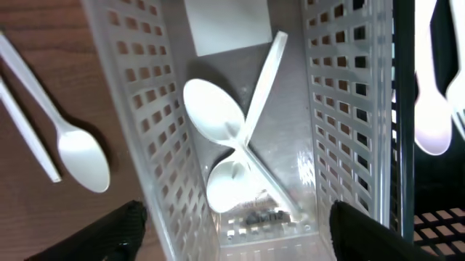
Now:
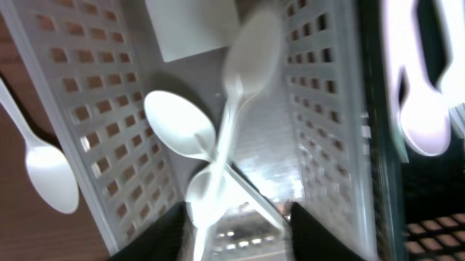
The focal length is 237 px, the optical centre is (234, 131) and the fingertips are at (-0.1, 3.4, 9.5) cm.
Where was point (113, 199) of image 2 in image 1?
[159, 181]
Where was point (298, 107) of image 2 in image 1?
[318, 104]
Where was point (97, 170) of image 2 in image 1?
[149, 153]
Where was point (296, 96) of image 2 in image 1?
[317, 94]
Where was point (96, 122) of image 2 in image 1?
[147, 109]
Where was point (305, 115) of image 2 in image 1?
[325, 111]
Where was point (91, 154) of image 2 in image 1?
[145, 139]
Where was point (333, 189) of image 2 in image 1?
[351, 178]
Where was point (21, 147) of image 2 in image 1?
[52, 131]
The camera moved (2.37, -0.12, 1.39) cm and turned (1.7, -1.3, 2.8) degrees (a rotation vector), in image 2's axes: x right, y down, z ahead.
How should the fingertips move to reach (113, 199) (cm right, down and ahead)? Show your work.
In image 1: (159, 181)
Lens distortion: small
Without the rotation = (159, 181) rotated by (-1.7, 1.3, -2.8) degrees = (167, 192)
Shift in x = 167 − 113 = 54 px
Pixels from centre = 167 − 234 = -67 px
Depth = (focal length × move right − pixels from centre × move ahead) / shift = (237 × 2.37 − (-67) × 1.39) / 54 = (561.69 − (-93.13)) / 54 = 654.82 / 54 = 12.1 cm
Right of the camera = (x − centre x) × depth / focal length = (113 − 234) × 12.1 / 237 = -6.2 cm
Down from the camera = (y − centre y) × depth / focal length = (199 − 131) × 12.1 / 237 = 3.5 cm
From the fingertips = (right, down, depth) − fingertips = (-6.2, 3.5, 12.1) − (-0.1, 3.4, 9.5) = (-6.1, 0.1, 2.6) cm
Between the fingers? no
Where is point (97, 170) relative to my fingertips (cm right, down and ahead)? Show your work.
In image 1: (149, 153)
Lens distortion: small
Without the rotation = (149, 153) rotated by (-1.7, 1.3, -2.8) degrees = (156, 164)
Shift in x = 156 − 97 = 59 px
Pixels from centre = 156 − 234 = -78 px
Depth = (focal length × move right − pixels from centre × move ahead) / shift = (237 × 2.37 − (-78) × 1.39) / 59 = (561.69 − (-108.42)) / 59 = 670.11 / 59 = 11.4 cm
Right of the camera = (x − centre x) × depth / focal length = (97 − 234) × 11.4 / 237 = -6.6 cm
Down from the camera = (y − centre y) × depth / focal length = (170 − 131) × 11.4 / 237 = 1.9 cm
From the fingertips = (right, down, depth) − fingertips = (-6.6, 1.9, 11.4) − (-0.1, 3.4, 9.5) = (-6.5, -1.5, 1.9) cm
Between the fingers? no
